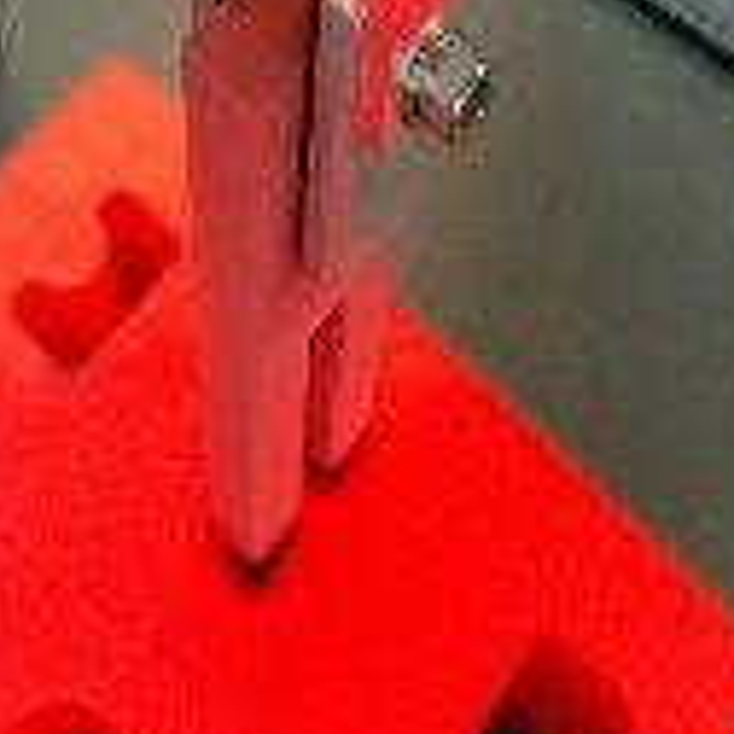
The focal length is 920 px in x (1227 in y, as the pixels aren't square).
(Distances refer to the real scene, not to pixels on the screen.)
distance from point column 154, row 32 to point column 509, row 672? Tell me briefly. roughly 22.9 cm
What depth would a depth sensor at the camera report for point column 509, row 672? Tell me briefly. About 20.0 cm from the camera.
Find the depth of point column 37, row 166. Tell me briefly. Point column 37, row 166 sits about 24.4 cm away.
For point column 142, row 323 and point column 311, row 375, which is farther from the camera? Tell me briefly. Point column 142, row 323, it's more distant.
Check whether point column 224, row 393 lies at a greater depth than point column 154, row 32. no
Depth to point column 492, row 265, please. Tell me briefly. 30.7 cm, roughly.
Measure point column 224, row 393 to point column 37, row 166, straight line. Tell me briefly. About 11.7 cm.
